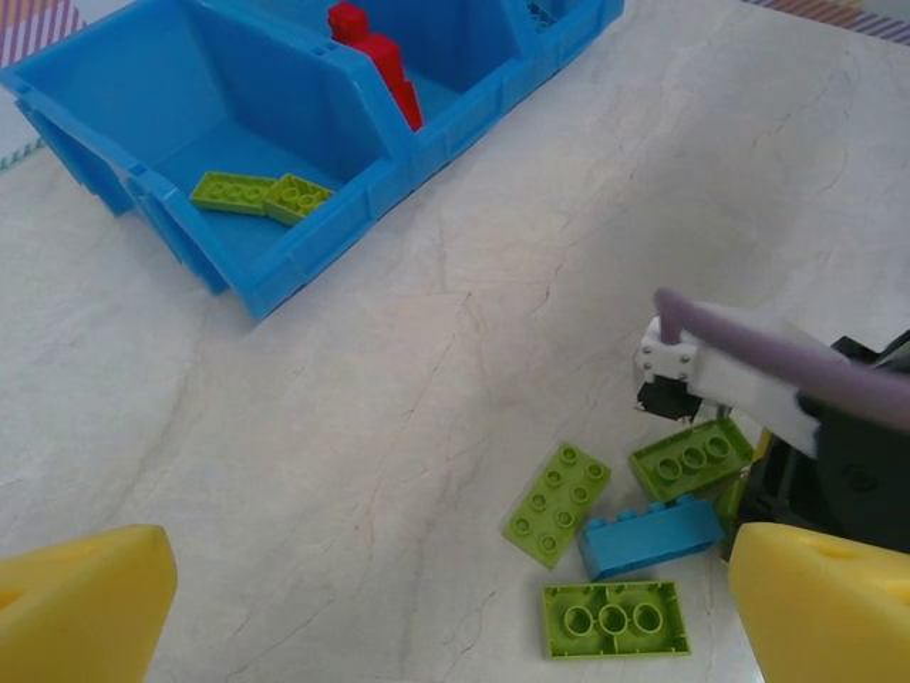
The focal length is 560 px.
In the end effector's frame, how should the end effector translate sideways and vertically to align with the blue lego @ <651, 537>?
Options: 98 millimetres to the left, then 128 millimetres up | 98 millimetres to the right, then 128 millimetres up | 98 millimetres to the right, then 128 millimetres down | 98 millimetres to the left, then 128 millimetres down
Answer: 98 millimetres to the right, then 128 millimetres down
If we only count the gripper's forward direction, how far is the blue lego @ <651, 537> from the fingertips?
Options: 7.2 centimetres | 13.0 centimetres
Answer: 13.0 centimetres
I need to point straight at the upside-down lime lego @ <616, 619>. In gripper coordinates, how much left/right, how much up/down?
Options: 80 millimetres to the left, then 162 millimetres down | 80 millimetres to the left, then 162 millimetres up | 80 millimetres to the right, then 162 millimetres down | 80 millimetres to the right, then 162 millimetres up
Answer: 80 millimetres to the right, then 162 millimetres down
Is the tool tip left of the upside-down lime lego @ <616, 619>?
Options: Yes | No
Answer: Yes
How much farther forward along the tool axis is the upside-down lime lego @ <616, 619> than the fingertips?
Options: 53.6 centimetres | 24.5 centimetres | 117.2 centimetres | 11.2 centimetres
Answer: 11.2 centimetres
